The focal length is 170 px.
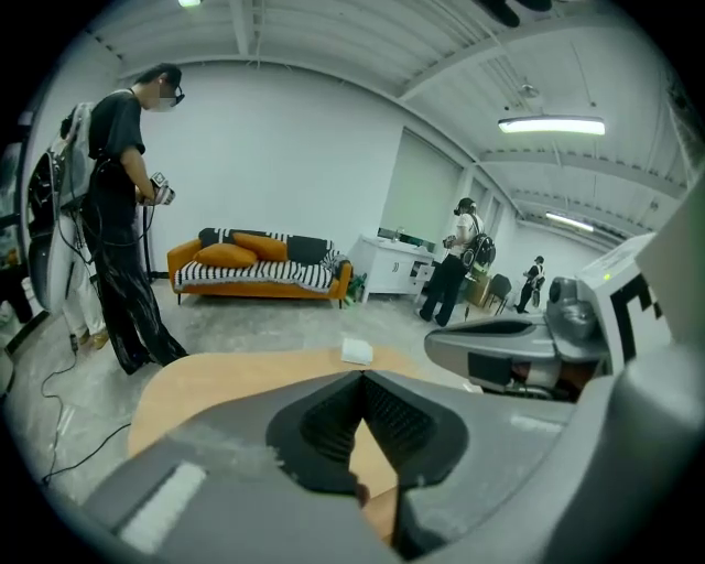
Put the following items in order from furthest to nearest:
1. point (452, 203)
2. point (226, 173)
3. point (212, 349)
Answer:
point (452, 203)
point (226, 173)
point (212, 349)

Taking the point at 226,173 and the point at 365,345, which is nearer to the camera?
the point at 365,345

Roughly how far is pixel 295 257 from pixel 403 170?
6.738 ft

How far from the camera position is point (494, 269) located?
3.943 meters

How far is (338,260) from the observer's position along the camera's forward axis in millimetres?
1722

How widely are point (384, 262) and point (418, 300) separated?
1033 mm

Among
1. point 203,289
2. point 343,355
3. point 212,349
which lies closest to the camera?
point 343,355

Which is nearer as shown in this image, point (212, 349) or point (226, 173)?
point (212, 349)

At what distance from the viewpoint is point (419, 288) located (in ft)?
8.084

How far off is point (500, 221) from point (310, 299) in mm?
4844

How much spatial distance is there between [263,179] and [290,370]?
6.634 feet

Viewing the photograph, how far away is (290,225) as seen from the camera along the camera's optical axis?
74.73 inches

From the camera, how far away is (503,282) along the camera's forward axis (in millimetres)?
2645

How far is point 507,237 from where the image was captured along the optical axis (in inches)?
145.11

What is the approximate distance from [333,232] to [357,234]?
1.142 feet

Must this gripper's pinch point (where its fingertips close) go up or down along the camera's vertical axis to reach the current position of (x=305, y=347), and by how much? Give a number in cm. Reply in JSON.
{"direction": "down", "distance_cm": 43.5}

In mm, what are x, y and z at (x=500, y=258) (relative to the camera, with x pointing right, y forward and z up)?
(4119, 3880, 792)

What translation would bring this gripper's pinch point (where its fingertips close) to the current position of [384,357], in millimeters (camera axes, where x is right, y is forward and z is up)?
(113, 570, -256)

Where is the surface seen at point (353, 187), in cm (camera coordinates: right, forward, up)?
(-5.1, 198.1, 127.6)

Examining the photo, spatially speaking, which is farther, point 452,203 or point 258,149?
point 452,203

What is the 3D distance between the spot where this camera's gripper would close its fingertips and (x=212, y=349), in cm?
138.6

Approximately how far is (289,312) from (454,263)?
1915 millimetres

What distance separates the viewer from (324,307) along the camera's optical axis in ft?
6.067

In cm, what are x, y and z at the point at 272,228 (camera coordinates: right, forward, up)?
(-102.2, 183.4, 69.5)

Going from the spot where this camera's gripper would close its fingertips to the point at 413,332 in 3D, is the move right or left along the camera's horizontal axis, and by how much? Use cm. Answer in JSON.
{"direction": "right", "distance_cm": 63.1}

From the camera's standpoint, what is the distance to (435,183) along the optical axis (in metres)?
2.484

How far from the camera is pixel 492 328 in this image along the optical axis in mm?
121
